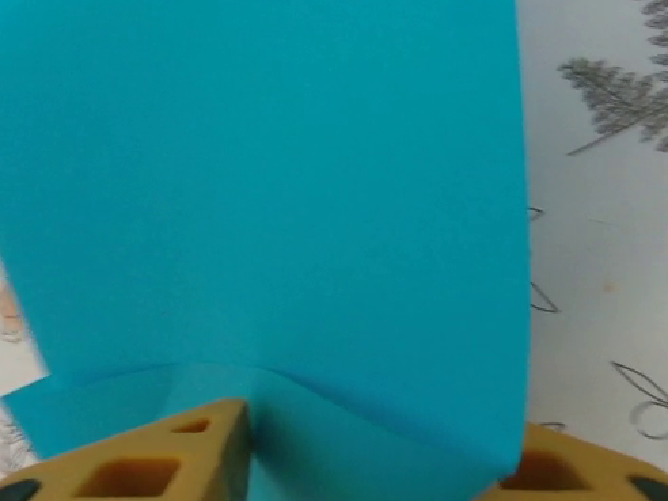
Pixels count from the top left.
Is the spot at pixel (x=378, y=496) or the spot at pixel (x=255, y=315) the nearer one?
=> spot at pixel (x=378, y=496)
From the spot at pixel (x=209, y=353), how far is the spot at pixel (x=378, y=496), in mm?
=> 47
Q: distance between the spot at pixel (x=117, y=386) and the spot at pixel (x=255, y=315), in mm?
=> 47
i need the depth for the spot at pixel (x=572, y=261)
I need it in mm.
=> 99
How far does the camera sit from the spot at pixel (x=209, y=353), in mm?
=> 113
